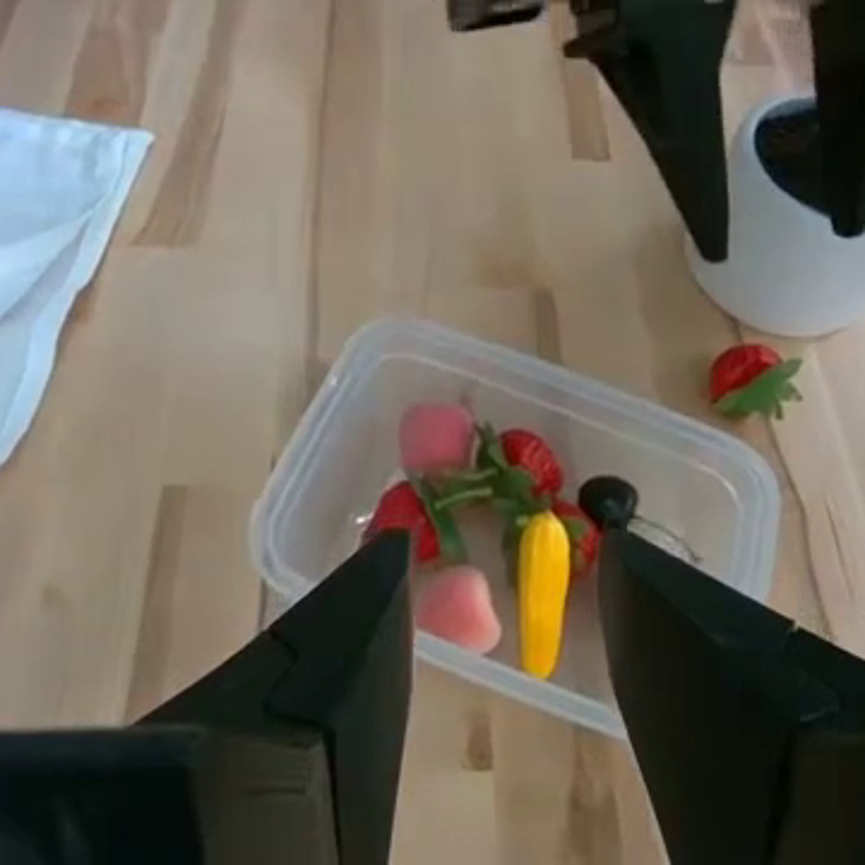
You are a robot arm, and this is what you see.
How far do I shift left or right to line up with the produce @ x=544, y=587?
Best guess: 23 millimetres right.

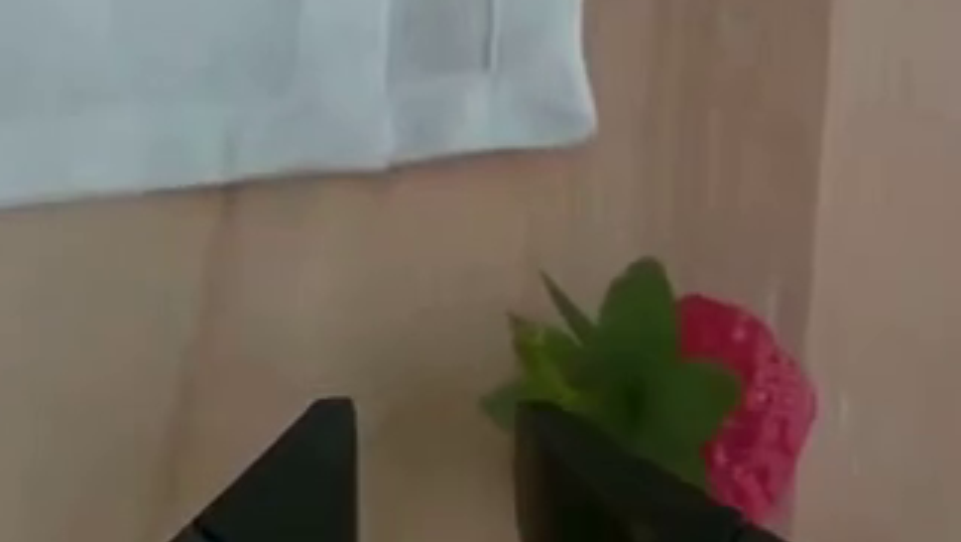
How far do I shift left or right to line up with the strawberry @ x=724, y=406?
Best guess: 40 millimetres right.

